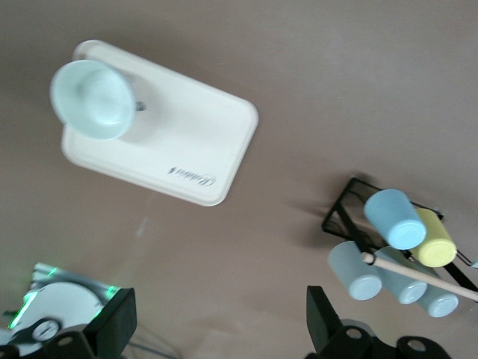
1. What's the overall length of the light blue cup at x=389, y=209?
[A] 4 in
[B] 3 in
[A]
2. Would the light blue cup at x=389, y=209 make it through a 1.8 in-wide passage?
[A] Yes
[B] No
[B]
3. What's the depth to the light blue cup at x=389, y=209?
[A] 9 in
[B] 36 in
[C] 18 in
[C]
4. Taking depth into account, what's the distance between the light blue cup at x=389, y=209 and the yellow cup at x=437, y=250?
[A] 4 in
[B] 3 in
[A]
5. What's the distance from my viewpoint to the yellow cup at x=437, y=250?
[A] 32 in
[B] 59 in
[C] 18 in
[D] 107 in
[C]
